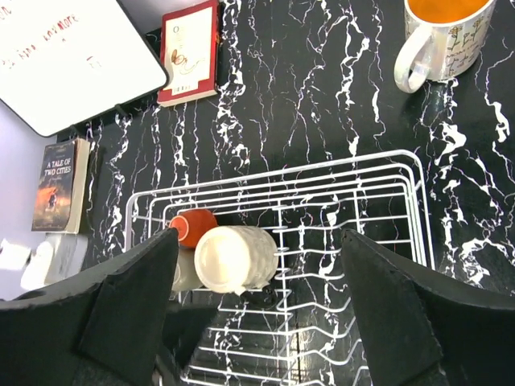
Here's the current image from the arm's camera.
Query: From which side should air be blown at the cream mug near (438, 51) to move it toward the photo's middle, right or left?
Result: Right
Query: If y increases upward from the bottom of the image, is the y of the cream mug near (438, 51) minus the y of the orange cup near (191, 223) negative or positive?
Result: Positive
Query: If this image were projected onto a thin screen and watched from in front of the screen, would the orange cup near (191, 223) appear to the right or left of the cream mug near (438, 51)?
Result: Left
